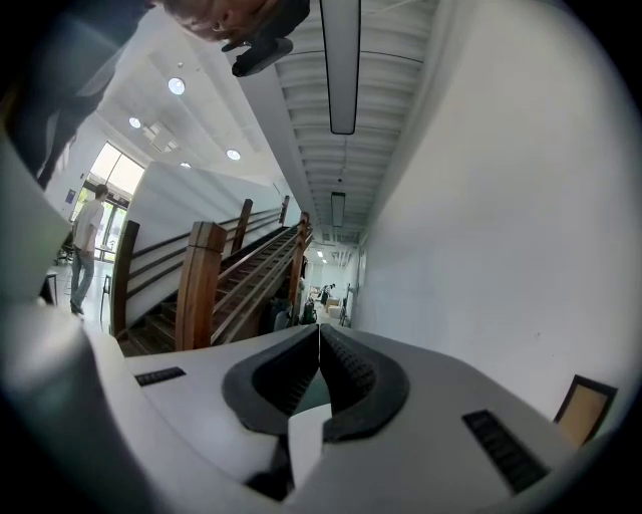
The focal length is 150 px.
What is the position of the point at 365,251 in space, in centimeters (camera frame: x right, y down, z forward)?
(91.3, -0.8, 298.7)

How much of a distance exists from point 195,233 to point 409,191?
1518 millimetres

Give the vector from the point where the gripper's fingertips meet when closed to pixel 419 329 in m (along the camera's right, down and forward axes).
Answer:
(0.549, 0.372, 0.580)

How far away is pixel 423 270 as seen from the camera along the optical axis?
2.519ft

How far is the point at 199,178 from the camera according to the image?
205.9 centimetres

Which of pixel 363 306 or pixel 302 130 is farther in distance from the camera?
pixel 363 306

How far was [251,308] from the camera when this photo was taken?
5.694ft

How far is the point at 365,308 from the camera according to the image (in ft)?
7.376

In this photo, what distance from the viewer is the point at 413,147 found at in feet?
3.054

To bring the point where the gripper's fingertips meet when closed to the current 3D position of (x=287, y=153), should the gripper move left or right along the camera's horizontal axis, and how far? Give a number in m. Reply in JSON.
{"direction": "left", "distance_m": 0.367}

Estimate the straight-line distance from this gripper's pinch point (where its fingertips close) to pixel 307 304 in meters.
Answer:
3.967

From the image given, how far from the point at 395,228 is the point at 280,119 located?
149.3 centimetres

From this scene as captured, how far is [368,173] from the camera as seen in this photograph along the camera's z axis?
6.268 feet

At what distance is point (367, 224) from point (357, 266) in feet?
3.818

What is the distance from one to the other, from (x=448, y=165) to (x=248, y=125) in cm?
253.6

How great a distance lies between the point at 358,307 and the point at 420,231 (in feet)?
8.157

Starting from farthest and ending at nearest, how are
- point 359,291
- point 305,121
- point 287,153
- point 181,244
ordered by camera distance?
point 359,291
point 181,244
point 287,153
point 305,121

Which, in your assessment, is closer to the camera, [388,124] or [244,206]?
[388,124]

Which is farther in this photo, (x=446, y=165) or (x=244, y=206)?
(x=244, y=206)

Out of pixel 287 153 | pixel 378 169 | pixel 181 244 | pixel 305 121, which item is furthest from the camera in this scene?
pixel 181 244

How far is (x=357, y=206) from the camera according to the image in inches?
113.89

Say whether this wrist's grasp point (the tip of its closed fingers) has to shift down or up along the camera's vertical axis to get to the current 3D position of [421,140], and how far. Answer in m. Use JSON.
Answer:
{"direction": "up", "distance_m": 0.829}

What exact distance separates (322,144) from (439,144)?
1.334 m

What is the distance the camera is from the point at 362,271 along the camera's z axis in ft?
10.143

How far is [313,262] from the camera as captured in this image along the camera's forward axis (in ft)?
13.592

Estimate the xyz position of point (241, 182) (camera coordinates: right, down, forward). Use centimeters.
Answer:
(-185.6, -163.4, 314.0)

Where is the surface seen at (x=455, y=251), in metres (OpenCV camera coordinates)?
(0.568, -0.002, 0.511)
